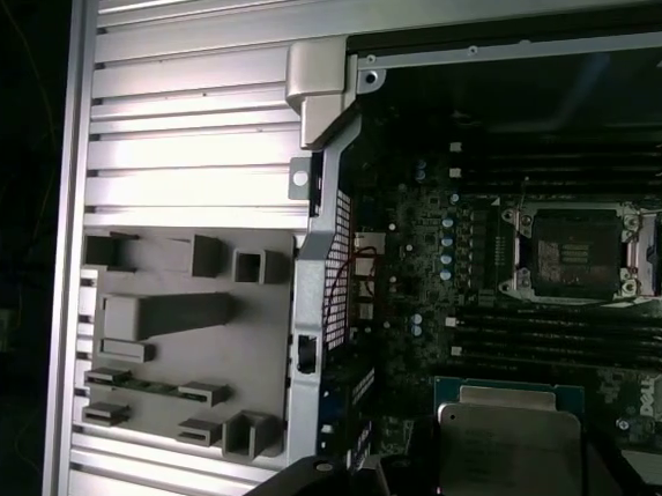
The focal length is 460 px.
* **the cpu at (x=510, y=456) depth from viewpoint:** 152 millimetres
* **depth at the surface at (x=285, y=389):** 362 millimetres
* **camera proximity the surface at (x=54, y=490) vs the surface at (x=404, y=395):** The surface at (x=404, y=395)
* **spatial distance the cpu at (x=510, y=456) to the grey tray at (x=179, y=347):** 300 millimetres
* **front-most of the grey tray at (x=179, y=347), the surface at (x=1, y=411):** The grey tray at (x=179, y=347)
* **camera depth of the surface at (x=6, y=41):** 1545 millimetres
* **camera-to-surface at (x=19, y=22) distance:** 1541 millimetres
